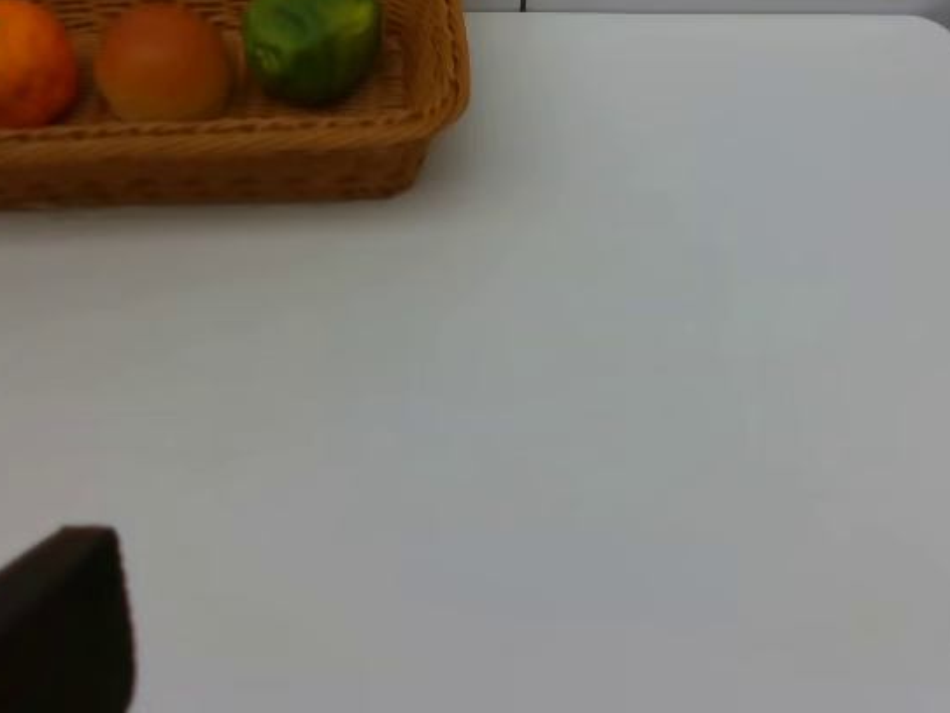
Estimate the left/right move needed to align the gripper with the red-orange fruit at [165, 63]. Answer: 6.6 in left
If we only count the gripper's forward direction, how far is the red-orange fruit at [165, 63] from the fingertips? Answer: 16.3 in
